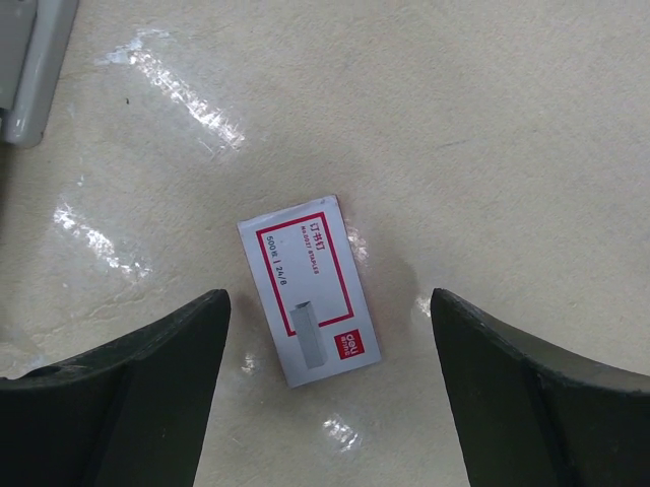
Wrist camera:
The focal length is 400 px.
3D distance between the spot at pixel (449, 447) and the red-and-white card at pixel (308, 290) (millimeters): 97
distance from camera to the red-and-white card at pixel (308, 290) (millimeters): 153
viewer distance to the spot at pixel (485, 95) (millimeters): 161
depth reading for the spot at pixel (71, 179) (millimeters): 152
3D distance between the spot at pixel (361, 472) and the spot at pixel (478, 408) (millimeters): 98
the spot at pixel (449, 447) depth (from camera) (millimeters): 175
